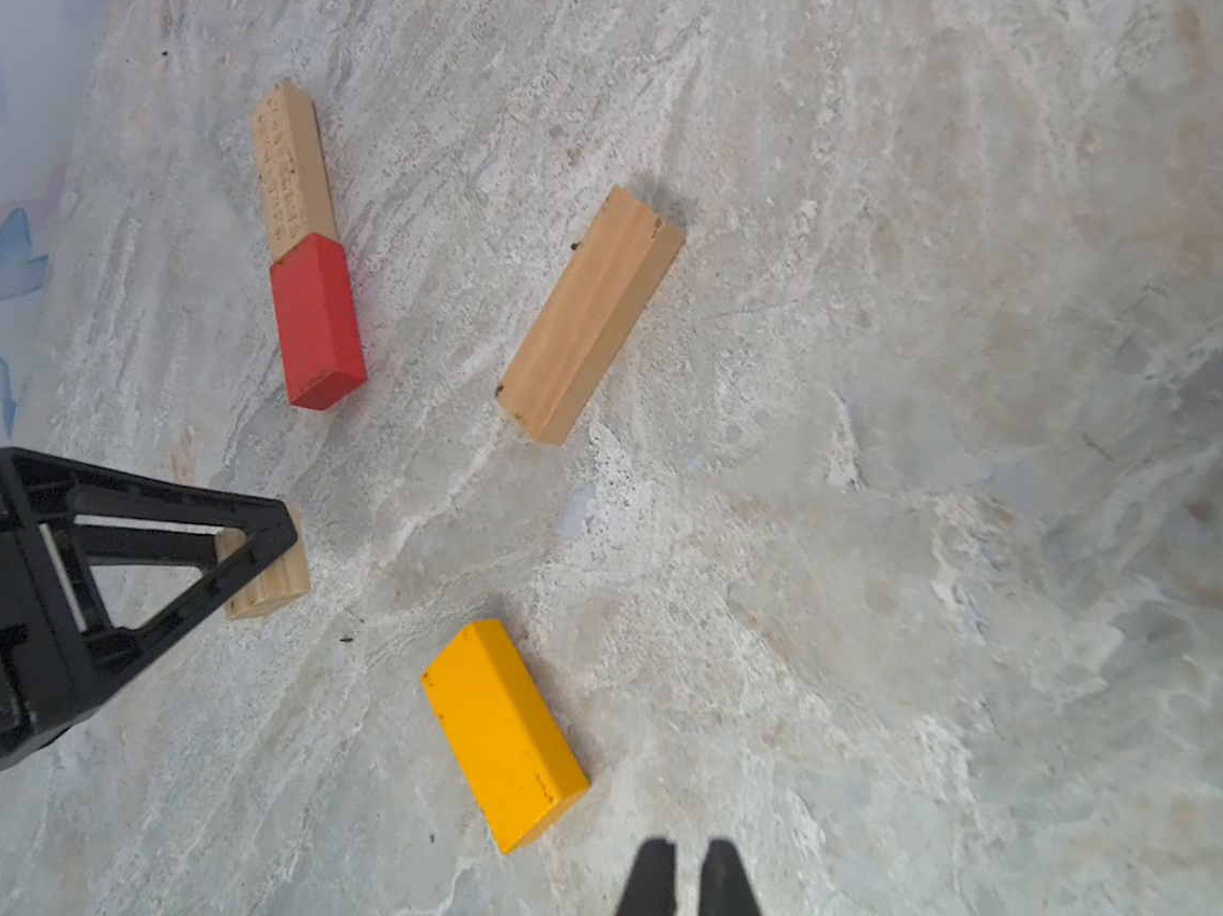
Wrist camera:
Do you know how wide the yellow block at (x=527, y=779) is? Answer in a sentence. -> For the yellow block at (x=527, y=779), the width is 1.3 in.
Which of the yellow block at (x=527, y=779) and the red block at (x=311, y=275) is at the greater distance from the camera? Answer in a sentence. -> Depth comparison of the yellow block at (x=527, y=779) and the red block at (x=311, y=275): the farther is the red block.
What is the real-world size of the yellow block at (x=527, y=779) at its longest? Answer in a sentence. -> The real-world length of the yellow block at (x=527, y=779) comes to approximately 2.4 in.
